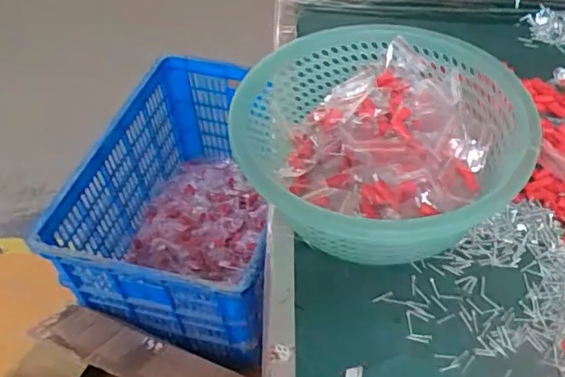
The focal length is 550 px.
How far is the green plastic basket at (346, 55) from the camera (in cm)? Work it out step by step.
Edge pixels: (230, 143), (541, 143)
True size: about 30.1 cm
Size in the image = 541 - 230 = 311 px
Distance = focal length * true size / size in the image = 550 * 30.1 / 311 = 53.2 cm
